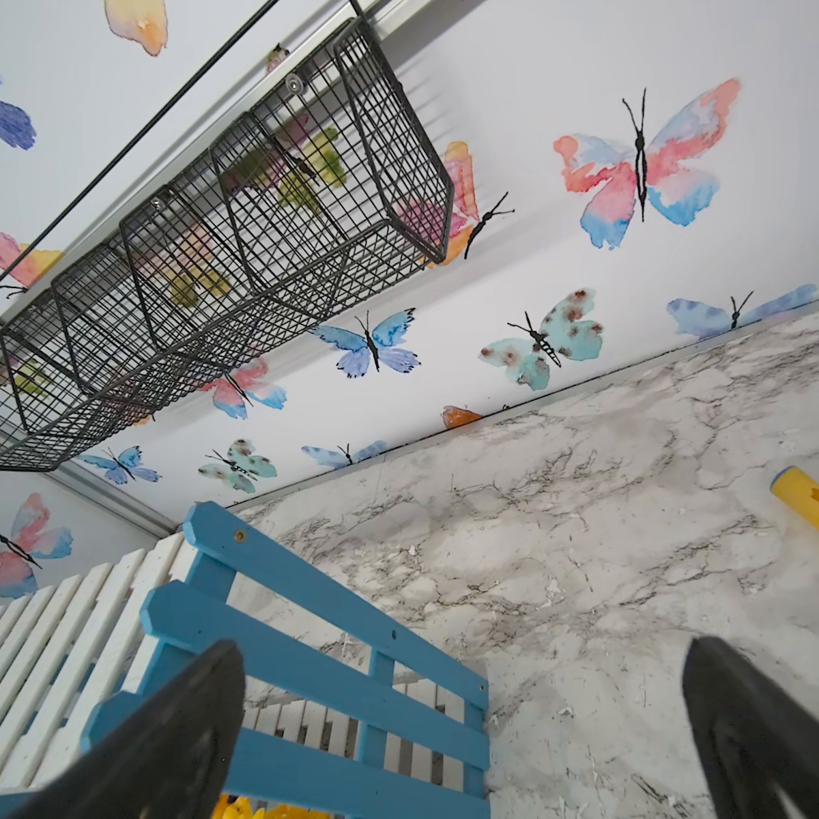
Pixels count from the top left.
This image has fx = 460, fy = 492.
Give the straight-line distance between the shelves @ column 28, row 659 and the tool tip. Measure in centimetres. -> Looks like 28.7cm.
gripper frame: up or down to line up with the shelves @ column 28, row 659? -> Go down.
